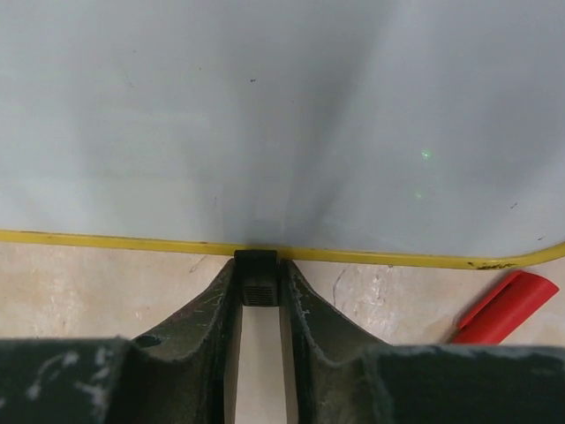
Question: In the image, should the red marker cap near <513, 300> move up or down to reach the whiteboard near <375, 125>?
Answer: up

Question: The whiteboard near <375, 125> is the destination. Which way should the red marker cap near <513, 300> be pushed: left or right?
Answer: left

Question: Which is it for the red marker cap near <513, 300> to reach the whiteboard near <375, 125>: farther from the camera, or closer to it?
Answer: closer

